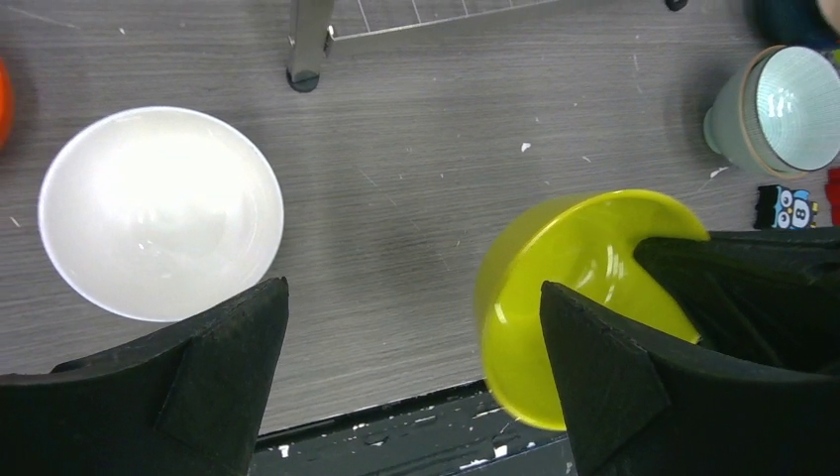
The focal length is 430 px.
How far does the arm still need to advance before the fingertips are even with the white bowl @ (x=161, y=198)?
10cm
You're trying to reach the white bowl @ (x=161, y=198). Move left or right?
Left
